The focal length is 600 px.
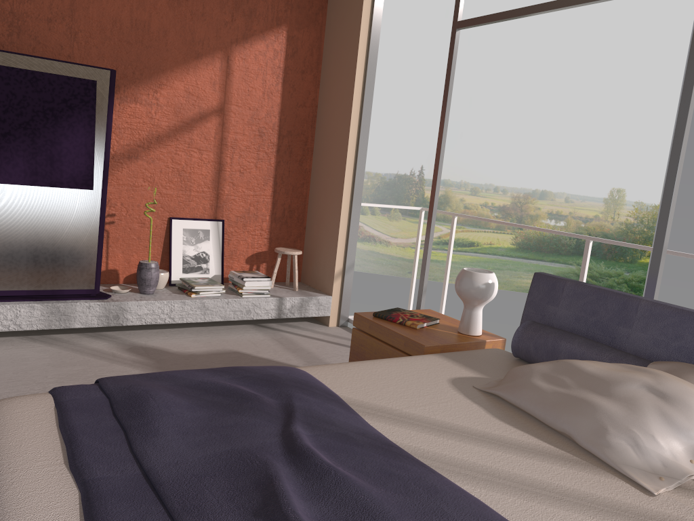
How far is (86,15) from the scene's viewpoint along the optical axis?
4286 mm

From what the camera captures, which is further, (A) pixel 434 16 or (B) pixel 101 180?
(A) pixel 434 16

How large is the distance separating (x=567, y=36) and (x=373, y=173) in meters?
7.99

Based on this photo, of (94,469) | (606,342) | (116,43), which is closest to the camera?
(94,469)

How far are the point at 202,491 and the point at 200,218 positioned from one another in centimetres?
385

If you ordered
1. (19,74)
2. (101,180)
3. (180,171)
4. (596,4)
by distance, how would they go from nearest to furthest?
1. (19,74)
2. (101,180)
3. (180,171)
4. (596,4)

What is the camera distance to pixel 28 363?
11.9 feet

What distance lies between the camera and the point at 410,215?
21802 millimetres

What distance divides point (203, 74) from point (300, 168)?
3.79 ft

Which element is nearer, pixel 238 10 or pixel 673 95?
pixel 238 10

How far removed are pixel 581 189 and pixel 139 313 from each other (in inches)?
766

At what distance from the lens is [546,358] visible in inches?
103

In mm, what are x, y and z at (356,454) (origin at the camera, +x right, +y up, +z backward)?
(25, -525, -1624)

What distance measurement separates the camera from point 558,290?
2.82 metres

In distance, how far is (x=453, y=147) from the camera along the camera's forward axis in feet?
69.9

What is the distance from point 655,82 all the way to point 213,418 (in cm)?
2229

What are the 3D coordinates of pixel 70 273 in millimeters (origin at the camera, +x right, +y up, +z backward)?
(-1884, -86, -4099)

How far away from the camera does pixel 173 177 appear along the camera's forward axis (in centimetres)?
482

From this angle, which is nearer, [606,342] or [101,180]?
[606,342]

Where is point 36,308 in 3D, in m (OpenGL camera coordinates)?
(-2.03, -0.31, -3.93)

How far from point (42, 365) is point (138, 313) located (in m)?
0.81

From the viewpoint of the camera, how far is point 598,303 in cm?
264

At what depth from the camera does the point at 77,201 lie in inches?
160
